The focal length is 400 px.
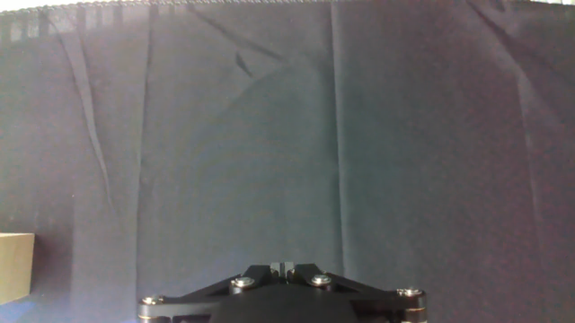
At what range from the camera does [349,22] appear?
0.467 metres

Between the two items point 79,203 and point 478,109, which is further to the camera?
point 478,109

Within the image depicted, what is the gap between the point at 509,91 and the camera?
46.6 centimetres

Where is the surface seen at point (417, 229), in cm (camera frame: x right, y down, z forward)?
(13.6, 7.7, 43.6)

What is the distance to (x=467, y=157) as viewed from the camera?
1.481ft

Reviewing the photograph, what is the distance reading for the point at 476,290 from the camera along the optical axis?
1.412 feet

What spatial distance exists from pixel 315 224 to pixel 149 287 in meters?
0.181

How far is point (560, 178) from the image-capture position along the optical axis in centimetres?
45.4

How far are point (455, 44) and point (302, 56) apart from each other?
0.587 ft

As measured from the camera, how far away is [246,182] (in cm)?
43.4

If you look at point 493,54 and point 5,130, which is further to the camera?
point 493,54

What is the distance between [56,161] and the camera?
425mm

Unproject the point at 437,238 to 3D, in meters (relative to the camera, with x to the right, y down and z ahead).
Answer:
(0.157, 0.086, 0.436)

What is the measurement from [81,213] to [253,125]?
19.9 centimetres

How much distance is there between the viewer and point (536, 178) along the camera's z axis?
17.81 inches

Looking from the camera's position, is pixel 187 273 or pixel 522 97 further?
pixel 522 97

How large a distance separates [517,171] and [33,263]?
52.0 cm

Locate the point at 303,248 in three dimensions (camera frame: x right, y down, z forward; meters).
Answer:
(0.014, 0.095, 0.427)

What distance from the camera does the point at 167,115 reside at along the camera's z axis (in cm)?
43.9

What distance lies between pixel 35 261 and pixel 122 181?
11.4cm

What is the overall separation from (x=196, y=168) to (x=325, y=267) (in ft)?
0.566
